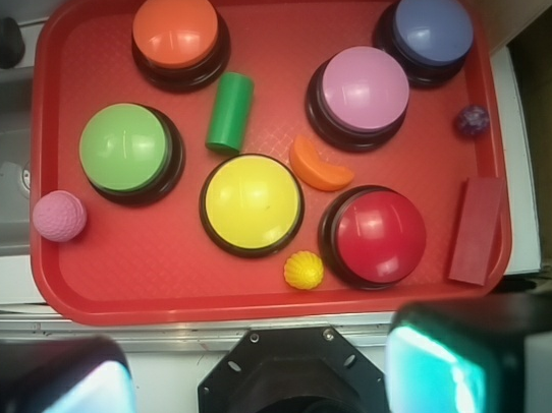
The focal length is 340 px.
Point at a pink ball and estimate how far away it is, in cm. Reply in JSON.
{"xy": [58, 216], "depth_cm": 25.9}
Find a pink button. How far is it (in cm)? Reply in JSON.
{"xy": [364, 87], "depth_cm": 25.8}
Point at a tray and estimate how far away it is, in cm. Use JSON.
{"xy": [155, 294], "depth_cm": 28.4}
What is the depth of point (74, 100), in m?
0.292
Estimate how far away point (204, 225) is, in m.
0.270
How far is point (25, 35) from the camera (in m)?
0.303
